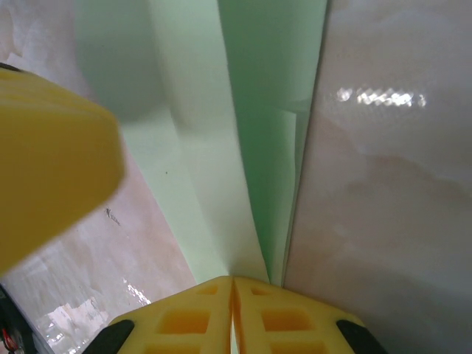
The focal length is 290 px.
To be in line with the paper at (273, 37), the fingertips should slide 0.3 in right.
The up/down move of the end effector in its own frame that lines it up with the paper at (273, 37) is 2.9 in up.
